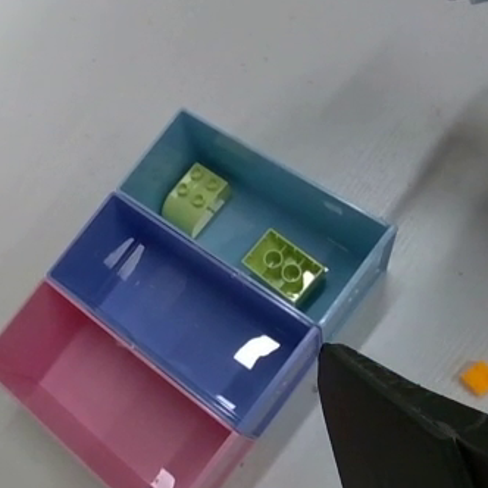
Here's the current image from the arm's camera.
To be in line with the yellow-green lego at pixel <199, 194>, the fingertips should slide 31mm to the right.
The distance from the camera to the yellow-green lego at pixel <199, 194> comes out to 422mm.
